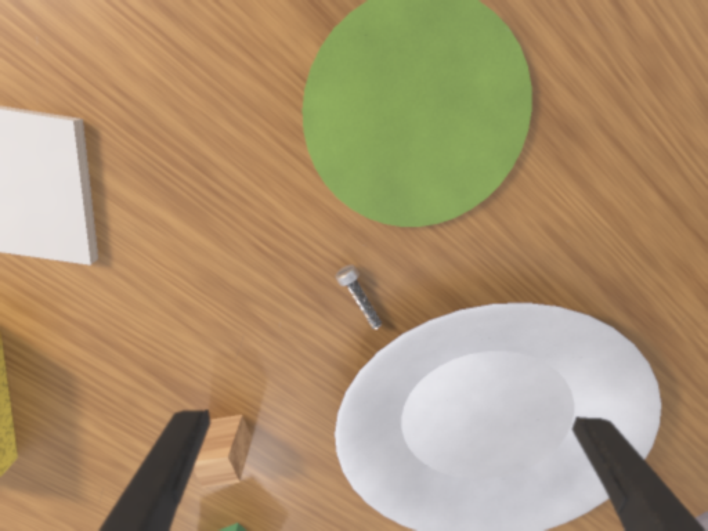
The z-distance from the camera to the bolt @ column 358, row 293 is twenty-two centimetres.
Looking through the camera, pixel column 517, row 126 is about eighteen centimetres away.
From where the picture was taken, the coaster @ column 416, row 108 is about eighteen centimetres away.
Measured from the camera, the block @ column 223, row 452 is twenty-four centimetres away.
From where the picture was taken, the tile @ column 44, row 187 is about twenty centimetres away.
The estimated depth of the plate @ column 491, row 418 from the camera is twenty-six centimetres.
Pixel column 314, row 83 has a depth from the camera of eighteen centimetres.
